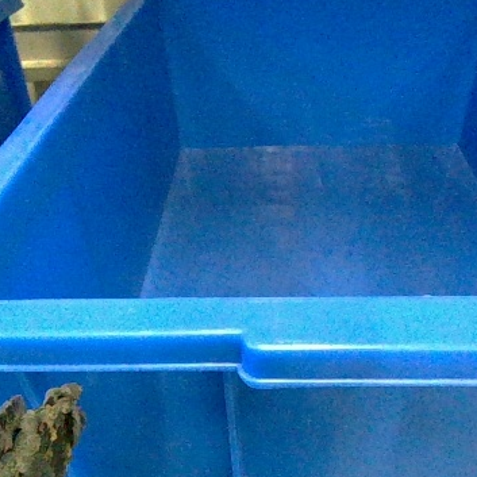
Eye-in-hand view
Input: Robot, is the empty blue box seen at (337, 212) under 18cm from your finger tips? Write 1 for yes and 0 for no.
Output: 0
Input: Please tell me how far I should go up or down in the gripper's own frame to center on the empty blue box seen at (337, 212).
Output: 11.6cm down
